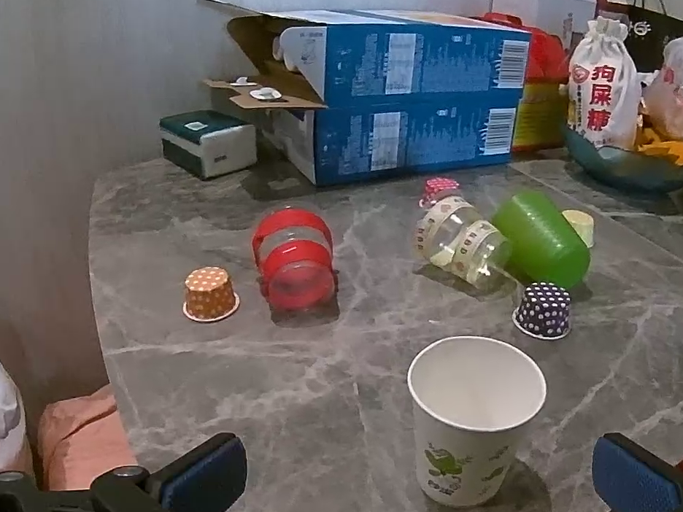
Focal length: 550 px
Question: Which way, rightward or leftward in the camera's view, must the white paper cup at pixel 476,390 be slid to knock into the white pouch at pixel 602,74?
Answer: rightward

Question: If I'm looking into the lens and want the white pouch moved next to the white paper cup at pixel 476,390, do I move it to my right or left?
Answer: right

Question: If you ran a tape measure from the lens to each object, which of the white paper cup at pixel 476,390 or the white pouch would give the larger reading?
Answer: the white pouch

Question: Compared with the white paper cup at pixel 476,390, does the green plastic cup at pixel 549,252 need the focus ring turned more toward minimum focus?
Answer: no

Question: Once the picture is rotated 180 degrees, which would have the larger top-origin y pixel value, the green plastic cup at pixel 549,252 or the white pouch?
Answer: the white pouch

